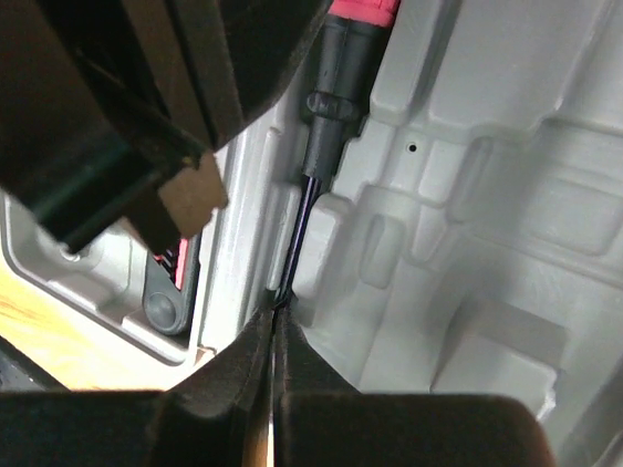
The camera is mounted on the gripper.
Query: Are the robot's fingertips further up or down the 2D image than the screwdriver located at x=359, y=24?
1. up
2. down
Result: 2
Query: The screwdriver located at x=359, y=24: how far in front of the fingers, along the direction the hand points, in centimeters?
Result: 2.6 cm
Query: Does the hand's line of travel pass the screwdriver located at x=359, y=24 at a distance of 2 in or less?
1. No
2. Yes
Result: 1
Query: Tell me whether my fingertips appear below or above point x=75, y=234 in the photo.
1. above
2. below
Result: 2
